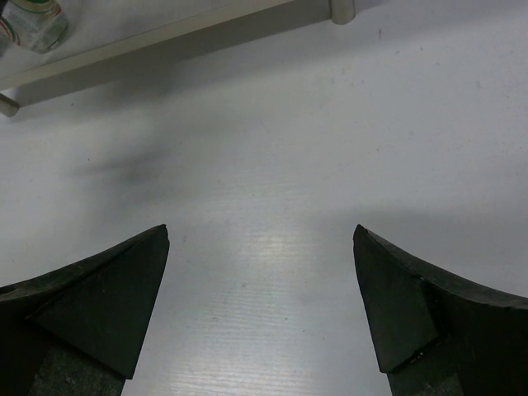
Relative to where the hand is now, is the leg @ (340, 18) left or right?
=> right
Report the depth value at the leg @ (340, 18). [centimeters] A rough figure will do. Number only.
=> 32
